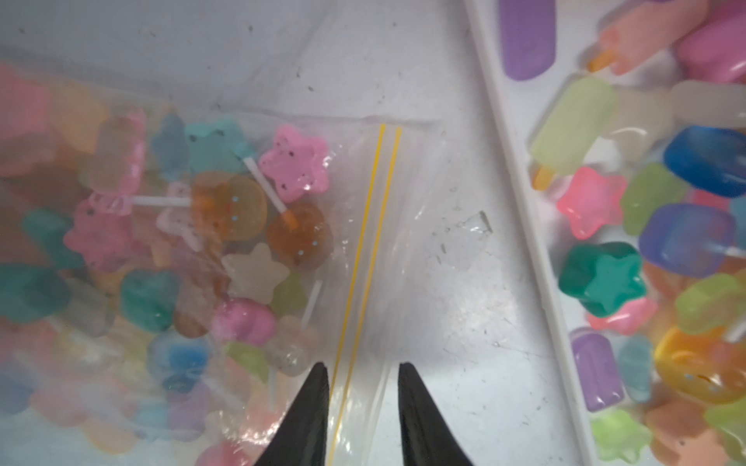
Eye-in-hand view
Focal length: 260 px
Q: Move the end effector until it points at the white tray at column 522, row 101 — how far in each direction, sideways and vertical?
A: 0.051 metres to the right, then 0.085 metres up
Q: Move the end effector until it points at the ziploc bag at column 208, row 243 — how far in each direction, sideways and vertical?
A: 0.053 metres to the left, then 0.044 metres up
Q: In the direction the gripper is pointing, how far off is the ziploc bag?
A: 0.014 metres
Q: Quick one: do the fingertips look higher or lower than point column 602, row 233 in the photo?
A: lower
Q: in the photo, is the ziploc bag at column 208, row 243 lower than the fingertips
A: no
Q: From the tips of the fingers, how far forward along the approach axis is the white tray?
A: 0.032 metres
